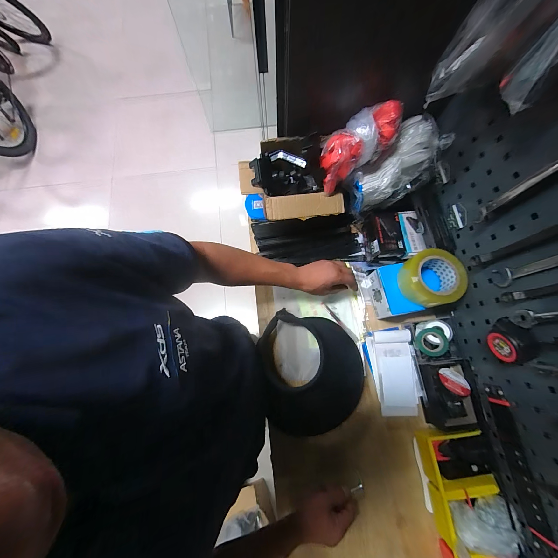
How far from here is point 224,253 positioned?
0.47m

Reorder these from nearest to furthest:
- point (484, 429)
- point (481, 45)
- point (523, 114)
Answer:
point (481, 45) → point (523, 114) → point (484, 429)

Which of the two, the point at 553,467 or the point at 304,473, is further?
the point at 304,473

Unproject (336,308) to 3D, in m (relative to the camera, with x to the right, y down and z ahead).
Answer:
(0.151, 0.077, 0.627)

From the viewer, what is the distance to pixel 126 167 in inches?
68.09

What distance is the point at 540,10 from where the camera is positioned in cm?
27.1

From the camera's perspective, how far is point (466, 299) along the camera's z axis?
1.713 feet

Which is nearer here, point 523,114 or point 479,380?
point 523,114

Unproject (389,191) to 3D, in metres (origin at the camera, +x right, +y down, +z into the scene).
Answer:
(0.252, -0.199, 0.545)

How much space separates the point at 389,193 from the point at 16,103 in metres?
2.44

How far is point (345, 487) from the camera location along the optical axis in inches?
20.05

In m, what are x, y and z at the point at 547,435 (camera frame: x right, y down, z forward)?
(0.432, 0.252, 0.382)

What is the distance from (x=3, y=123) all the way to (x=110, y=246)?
2.30 m

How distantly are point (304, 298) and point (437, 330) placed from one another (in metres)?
0.32

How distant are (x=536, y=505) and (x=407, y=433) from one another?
208 millimetres

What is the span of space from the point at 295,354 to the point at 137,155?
6.412 feet

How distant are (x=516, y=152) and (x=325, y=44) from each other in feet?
1.23

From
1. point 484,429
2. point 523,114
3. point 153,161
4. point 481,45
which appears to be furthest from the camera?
point 153,161

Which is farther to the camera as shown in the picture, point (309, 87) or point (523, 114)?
point (309, 87)

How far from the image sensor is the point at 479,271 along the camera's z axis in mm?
481

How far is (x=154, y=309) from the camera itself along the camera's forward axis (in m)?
0.26

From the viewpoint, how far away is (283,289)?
25.08 inches

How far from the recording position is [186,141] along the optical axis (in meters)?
1.83
